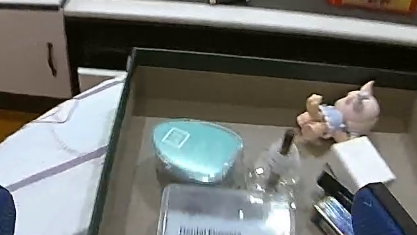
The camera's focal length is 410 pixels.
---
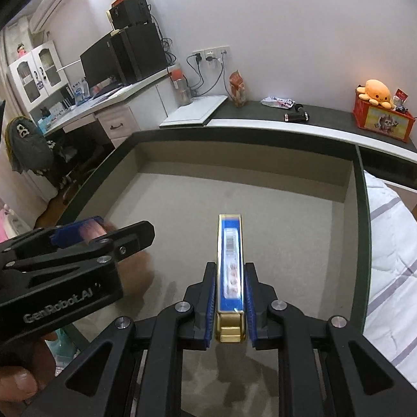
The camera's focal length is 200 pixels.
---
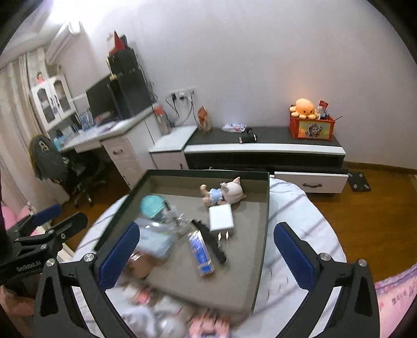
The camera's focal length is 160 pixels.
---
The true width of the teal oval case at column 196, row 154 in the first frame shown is 6 centimeters.
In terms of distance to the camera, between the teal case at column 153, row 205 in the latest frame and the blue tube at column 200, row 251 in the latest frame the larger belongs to the teal case.
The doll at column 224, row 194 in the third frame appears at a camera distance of 30 centimeters.
